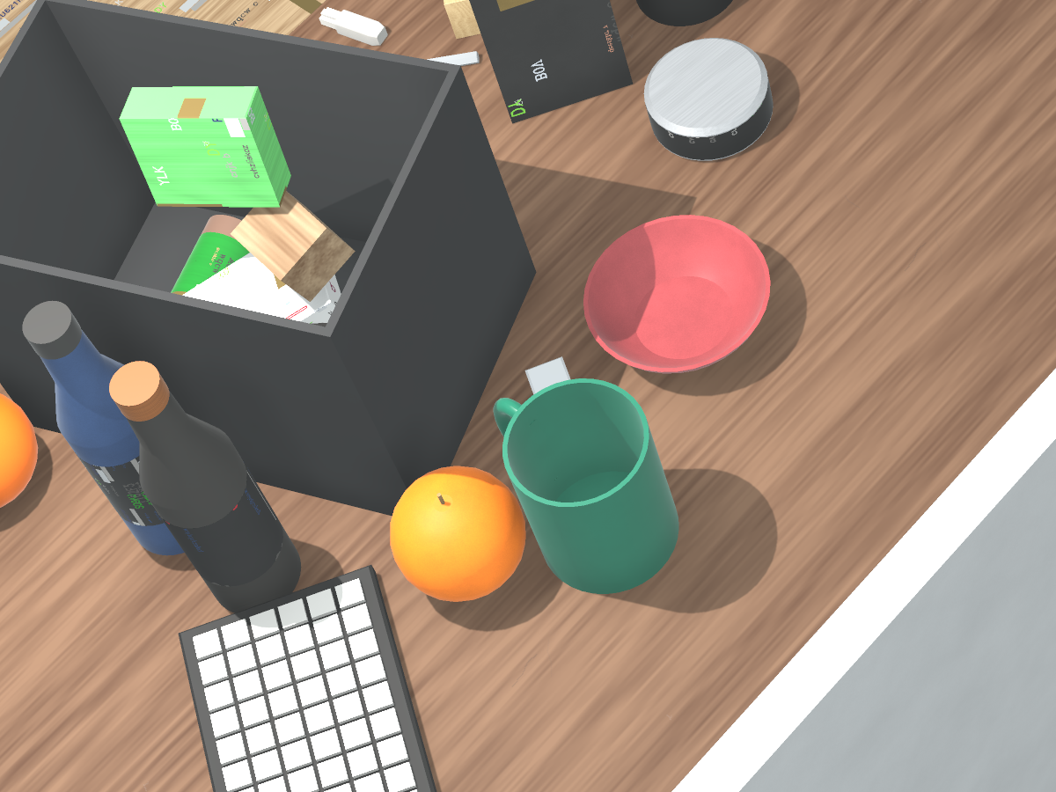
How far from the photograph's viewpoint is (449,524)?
4.970 ft

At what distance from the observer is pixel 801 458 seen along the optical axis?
5.169 feet

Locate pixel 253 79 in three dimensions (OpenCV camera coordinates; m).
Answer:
(-0.175, -0.202, 1.606)

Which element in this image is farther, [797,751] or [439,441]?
[439,441]

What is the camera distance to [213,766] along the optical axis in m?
1.532

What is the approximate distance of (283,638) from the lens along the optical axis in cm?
156.9

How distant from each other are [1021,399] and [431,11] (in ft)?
1.794

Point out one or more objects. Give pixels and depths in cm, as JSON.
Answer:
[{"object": "block", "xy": [293, 245], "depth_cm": 156.6}, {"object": "bottle", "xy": [206, 495], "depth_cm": 148.3}]

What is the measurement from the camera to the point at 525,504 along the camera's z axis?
1.492 metres

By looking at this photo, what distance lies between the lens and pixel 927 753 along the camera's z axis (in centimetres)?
108.0

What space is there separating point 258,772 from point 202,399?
23.4 cm

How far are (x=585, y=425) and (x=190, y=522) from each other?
0.814 feet

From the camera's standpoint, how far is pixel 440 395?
1589mm

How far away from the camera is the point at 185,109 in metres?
1.523

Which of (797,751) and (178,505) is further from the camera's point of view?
(178,505)

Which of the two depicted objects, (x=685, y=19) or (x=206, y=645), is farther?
(x=685, y=19)

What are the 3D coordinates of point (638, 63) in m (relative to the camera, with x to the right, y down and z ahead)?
(0.078, -0.234, 1.772)

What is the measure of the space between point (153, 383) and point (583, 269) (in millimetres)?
372
